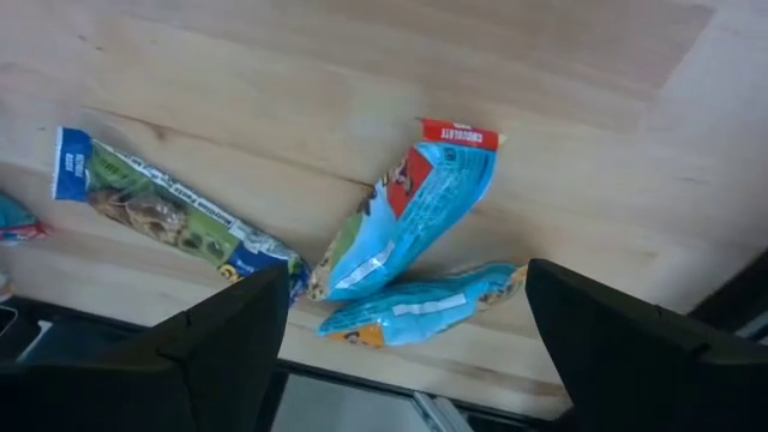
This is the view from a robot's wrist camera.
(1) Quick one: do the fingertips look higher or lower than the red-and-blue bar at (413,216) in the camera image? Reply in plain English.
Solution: In the camera image, the fingertips appear lower than the red-and-blue bar at (413,216).
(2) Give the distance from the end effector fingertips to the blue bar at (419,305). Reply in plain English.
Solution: The distance separating the blue bar at (419,305) from the fingertips is 0.083 m.
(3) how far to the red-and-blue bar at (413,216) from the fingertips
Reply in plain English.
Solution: The red-and-blue bar at (413,216) is located 0.045 m from the end effector's fingertips.
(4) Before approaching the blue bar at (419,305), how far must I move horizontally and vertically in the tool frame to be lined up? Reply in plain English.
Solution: The in-plane displacement from the gripper axis to the blue bar at (419,305) amounts to 0.007 m to the right and 0.051 m down.
